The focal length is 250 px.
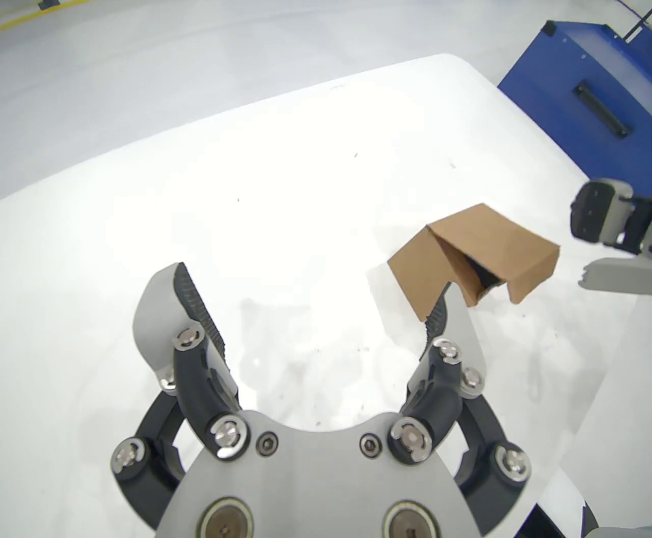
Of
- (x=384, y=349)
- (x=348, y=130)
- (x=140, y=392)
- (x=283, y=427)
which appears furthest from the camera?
(x=348, y=130)

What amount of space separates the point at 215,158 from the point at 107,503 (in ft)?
1.131

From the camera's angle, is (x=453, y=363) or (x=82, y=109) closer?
(x=453, y=363)

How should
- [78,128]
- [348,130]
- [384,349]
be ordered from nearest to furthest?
[384,349], [348,130], [78,128]

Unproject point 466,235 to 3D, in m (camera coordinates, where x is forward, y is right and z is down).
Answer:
(0.203, 0.126, -0.034)

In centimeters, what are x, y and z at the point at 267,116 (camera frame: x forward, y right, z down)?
(33.4, -7.1, -22.3)

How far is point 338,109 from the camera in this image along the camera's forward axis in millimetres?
366

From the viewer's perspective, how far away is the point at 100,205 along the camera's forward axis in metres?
0.245

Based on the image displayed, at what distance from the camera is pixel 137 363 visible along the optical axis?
0.204 metres

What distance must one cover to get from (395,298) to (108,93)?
1.673 metres

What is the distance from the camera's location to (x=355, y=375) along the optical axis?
23.6 cm

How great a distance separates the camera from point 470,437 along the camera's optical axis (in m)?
0.074

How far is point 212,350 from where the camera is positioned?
3.12 inches

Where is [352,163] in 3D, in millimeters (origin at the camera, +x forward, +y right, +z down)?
(333, 48, -154)

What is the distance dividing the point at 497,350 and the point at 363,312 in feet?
0.554

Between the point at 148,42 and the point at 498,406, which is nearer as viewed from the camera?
the point at 498,406

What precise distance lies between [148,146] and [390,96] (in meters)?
0.382

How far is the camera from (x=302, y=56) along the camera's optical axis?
145.8 cm

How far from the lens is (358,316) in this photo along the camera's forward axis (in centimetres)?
25.8

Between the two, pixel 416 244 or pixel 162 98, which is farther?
pixel 162 98

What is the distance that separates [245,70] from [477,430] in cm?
180.1

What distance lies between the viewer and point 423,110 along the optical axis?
407 millimetres

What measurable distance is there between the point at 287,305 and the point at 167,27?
2.090m
